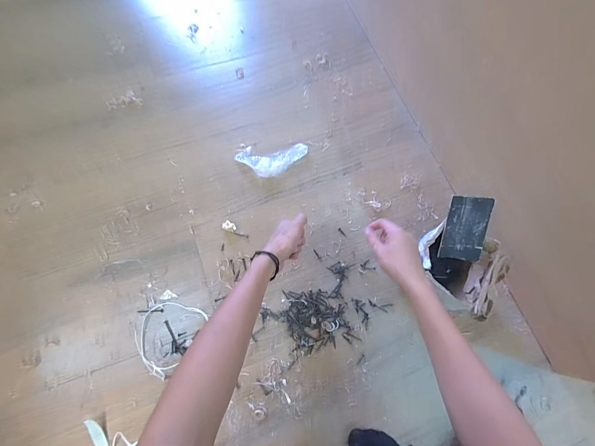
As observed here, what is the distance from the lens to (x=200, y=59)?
2.269 ft

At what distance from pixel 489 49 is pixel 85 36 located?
921 millimetres

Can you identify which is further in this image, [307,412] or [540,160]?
[307,412]

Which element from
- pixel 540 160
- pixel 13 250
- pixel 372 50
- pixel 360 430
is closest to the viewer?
pixel 540 160

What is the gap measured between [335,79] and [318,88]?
0.05 metres

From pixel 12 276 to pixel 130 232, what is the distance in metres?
0.22

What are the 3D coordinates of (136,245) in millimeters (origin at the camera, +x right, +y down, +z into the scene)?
(-323, 46, 544)

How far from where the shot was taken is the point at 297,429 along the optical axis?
1.529 ft

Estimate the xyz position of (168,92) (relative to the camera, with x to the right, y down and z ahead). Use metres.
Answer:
(-0.311, -0.314, 0.657)

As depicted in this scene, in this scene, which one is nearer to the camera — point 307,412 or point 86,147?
point 307,412

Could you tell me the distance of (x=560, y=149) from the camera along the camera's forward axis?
1.267 feet

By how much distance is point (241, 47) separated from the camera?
71.1 centimetres

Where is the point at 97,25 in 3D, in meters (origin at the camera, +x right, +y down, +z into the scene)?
(-0.513, -0.507, 0.700)

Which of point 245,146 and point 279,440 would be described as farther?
point 245,146

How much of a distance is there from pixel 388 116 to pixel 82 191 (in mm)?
696

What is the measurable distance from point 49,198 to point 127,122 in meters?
0.23

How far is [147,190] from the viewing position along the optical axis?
0.57m

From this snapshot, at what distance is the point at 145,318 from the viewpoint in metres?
0.51

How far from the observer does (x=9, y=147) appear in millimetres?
586

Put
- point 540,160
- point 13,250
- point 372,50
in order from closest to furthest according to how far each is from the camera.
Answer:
1. point 540,160
2. point 13,250
3. point 372,50

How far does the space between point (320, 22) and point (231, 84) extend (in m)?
0.31

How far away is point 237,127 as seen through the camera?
63.2cm

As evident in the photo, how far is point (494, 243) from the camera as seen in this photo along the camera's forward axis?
466 mm
